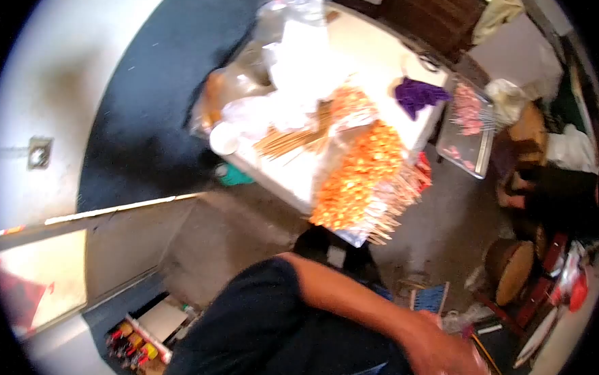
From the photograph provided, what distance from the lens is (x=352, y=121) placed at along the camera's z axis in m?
0.642

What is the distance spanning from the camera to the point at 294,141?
2.354 ft

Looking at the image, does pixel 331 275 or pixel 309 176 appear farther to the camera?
pixel 309 176

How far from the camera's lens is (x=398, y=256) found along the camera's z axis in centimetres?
113.1

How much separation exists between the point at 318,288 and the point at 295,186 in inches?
19.67

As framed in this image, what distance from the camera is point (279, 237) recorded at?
1.328 m

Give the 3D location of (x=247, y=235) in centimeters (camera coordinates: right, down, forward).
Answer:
(-34.4, 31.8, 132.4)

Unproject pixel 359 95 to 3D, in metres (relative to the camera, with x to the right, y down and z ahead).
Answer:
(0.195, -0.297, 0.607)

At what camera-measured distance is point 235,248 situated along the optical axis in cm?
135.0

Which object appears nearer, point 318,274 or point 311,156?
point 318,274

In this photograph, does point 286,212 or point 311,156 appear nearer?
point 311,156

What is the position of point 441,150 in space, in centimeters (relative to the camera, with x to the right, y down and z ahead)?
(62.7, -16.5, 75.4)

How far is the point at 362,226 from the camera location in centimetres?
69.7

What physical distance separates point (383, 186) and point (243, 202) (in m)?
0.869

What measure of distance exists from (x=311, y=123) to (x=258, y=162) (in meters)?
0.236

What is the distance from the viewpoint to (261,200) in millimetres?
1251

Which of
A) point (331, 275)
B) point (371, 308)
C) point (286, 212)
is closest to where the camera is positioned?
point (371, 308)

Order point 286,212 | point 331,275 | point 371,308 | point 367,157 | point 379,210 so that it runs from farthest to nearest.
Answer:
point 286,212, point 379,210, point 367,157, point 331,275, point 371,308

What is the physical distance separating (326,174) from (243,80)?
1.490 ft

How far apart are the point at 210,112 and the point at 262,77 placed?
0.237 meters

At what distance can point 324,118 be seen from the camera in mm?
686

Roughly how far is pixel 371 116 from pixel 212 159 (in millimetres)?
820

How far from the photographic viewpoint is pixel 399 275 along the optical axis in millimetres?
1130
